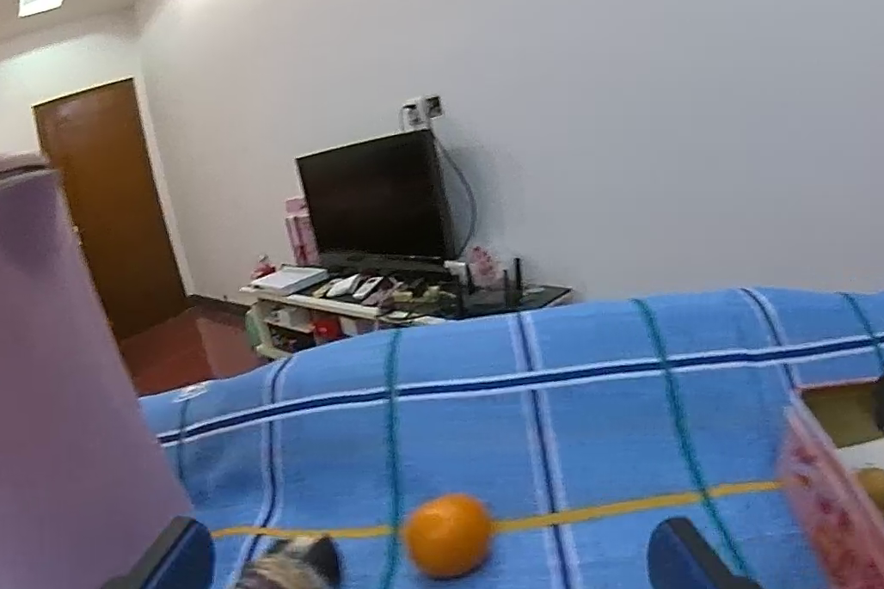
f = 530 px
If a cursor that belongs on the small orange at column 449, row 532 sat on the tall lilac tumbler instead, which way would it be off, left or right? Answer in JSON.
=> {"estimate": "left"}
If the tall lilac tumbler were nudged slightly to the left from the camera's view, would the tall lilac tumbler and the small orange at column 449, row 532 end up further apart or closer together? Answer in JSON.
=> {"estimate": "further apart"}
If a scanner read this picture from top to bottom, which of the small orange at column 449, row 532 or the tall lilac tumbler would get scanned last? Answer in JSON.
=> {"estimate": "the small orange"}
